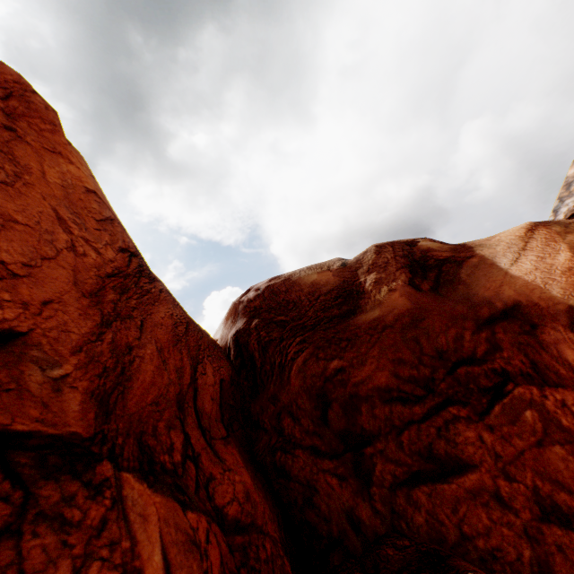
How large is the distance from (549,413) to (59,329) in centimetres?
1074

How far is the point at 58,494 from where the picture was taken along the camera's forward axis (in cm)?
347

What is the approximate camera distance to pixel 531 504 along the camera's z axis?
639cm

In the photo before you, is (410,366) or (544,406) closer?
(544,406)

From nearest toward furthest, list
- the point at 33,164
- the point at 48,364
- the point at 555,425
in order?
the point at 48,364 → the point at 555,425 → the point at 33,164

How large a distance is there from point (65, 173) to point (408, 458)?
12.2 m

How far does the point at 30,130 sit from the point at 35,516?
29.1 feet

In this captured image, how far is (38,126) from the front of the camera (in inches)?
303

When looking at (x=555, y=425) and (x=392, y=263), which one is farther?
(x=392, y=263)

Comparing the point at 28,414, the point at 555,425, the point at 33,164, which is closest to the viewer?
the point at 28,414

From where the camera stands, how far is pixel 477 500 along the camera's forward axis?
678 cm

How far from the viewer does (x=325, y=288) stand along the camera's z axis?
505 inches

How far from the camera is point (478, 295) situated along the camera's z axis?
941cm

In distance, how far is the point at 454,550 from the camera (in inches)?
268

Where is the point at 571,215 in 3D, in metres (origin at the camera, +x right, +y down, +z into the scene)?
(19.47, -4.88, 19.62)

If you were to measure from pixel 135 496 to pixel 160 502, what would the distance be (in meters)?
0.45

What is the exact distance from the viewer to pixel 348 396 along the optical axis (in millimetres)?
8977

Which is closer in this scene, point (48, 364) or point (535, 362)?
point (48, 364)

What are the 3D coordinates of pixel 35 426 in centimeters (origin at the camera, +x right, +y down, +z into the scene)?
(-349, 194, 398)

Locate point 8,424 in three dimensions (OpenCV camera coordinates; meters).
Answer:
(-3.63, 1.79, 3.74)

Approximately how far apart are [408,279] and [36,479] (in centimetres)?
1051

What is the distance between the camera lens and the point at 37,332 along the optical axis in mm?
5230

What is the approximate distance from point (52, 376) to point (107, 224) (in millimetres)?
5142
